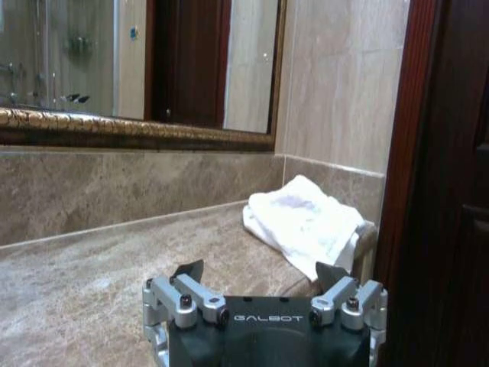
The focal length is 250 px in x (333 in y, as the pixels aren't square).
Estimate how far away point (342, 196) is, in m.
0.811
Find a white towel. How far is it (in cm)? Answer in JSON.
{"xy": [302, 222], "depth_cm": 49.0}
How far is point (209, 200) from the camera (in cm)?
69.5
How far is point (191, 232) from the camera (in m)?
0.528
